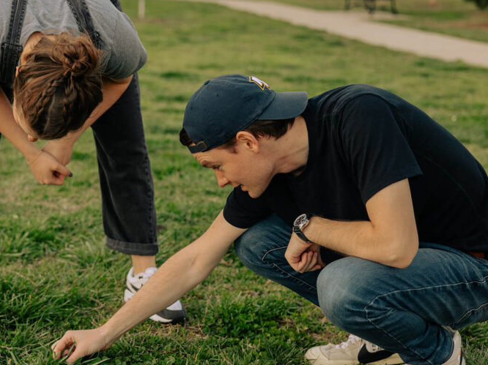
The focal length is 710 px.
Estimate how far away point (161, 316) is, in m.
2.92
